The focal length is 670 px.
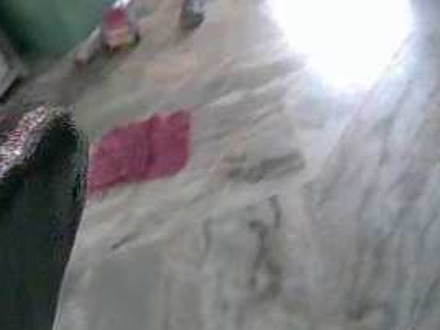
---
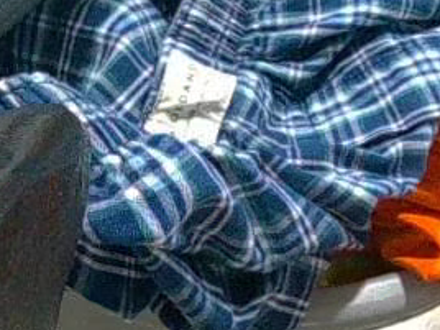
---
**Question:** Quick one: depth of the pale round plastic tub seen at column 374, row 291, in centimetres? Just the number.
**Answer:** 24.8

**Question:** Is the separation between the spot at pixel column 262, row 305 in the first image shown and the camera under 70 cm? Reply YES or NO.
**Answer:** NO

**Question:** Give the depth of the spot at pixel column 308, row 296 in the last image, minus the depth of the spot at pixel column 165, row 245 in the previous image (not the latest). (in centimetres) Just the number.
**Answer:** -107.2

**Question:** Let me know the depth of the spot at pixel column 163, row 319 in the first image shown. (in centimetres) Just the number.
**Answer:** 116.1

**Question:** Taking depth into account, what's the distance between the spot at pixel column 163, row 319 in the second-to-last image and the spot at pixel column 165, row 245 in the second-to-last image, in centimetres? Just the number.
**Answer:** 17.1

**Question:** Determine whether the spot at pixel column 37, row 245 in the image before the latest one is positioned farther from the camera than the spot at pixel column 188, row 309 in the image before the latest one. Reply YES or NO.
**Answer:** NO

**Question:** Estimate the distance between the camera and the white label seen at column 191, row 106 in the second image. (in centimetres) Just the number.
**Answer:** 23.0

